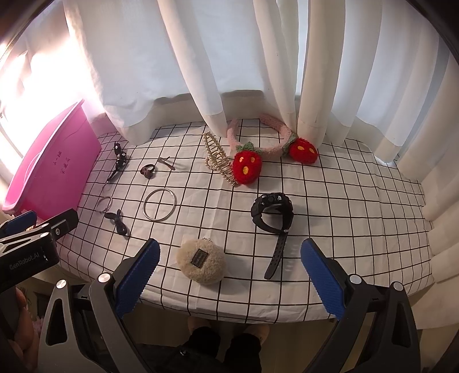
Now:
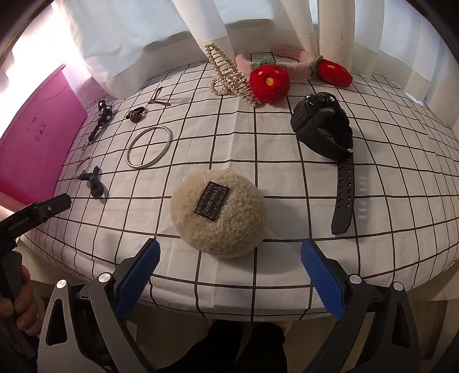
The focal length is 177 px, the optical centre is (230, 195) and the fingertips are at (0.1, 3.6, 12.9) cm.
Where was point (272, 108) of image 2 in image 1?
[245, 188]
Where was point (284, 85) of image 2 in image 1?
[255, 173]
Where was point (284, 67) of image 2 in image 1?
[260, 153]
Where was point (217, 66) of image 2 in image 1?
[211, 153]
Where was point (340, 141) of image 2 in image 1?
[284, 220]
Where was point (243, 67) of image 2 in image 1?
[231, 145]
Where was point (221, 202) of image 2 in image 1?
[204, 260]
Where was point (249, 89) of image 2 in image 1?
[231, 173]
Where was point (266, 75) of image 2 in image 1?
[243, 164]
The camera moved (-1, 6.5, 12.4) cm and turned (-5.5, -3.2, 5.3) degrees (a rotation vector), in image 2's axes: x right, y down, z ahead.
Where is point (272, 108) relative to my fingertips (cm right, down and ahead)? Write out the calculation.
Match in image 1: (245, 188)
Lens distortion: too large to triangulate
Depth ≈ 20.6 cm
Right of the camera ≈ 5.4 cm
Down from the camera ≈ -11.3 cm
From the fingertips = (right, down, depth) - fingertips = (5.4, -11.3, 20.6) - (0.1, 3.6, 12.9) = (5.3, -14.9, 7.7) cm
Between the fingers? no
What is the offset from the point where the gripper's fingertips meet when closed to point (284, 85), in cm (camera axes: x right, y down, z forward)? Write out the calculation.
Match in image 1: (255, 173)
Lens distortion: too large to triangulate
Depth ≈ 18.2 cm
Right of the camera ≈ 6.7 cm
Down from the camera ≈ -13.7 cm
From the fingertips = (right, down, depth) - fingertips = (6.7, -13.7, 18.2) - (0.1, 3.6, 12.9) = (6.6, -17.3, 5.3) cm
Between the fingers? no
